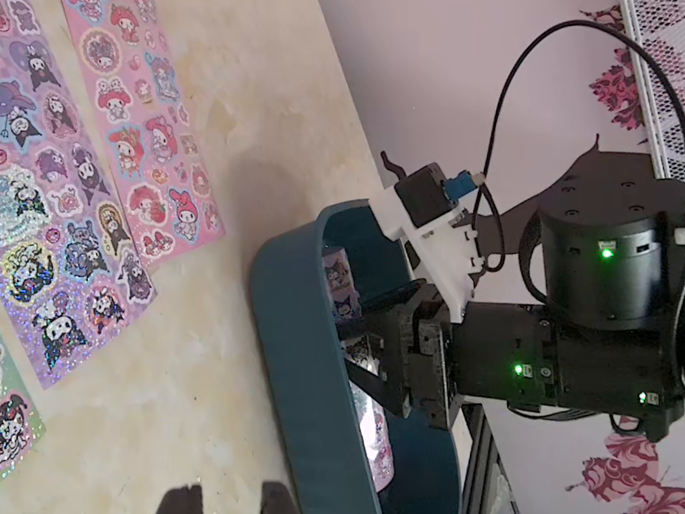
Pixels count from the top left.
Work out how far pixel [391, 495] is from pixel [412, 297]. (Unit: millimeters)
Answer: 184 millimeters
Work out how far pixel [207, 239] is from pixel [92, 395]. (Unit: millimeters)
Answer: 128 millimeters
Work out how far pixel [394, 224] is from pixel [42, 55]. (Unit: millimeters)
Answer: 230 millimeters
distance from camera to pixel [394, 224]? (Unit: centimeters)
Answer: 36.5 centimeters
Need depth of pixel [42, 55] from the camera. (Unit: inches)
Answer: 9.8 inches
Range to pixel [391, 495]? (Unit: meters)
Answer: 0.484 meters
